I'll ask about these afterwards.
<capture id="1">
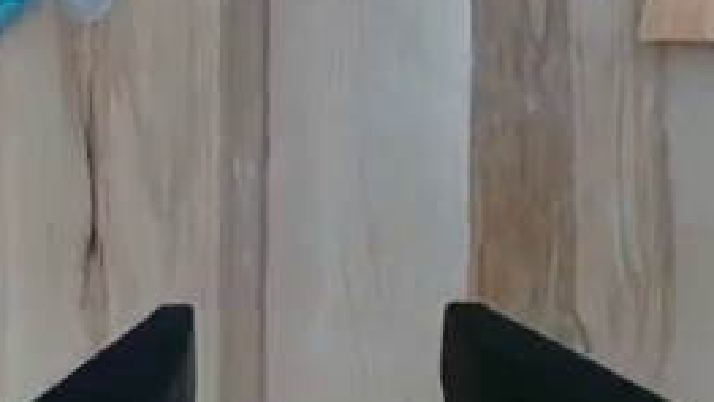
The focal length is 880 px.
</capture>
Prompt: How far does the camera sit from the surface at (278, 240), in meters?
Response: About 0.318m.

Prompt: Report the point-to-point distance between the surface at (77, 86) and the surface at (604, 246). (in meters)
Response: About 0.198m.

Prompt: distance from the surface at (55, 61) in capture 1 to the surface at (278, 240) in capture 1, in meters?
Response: About 0.111m.

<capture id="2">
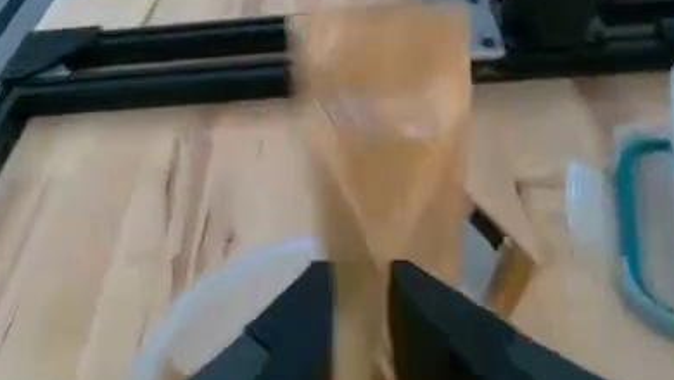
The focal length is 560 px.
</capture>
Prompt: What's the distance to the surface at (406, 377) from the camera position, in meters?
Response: About 0.092m.

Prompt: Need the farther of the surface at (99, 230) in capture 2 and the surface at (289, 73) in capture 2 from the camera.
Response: The surface at (289, 73) in capture 2.

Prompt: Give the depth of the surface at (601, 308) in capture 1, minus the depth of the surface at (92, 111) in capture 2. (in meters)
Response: -0.112m.

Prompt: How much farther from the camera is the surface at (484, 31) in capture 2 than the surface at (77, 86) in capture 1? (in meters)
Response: 0.066m.

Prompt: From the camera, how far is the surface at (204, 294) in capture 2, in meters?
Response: About 0.295m.

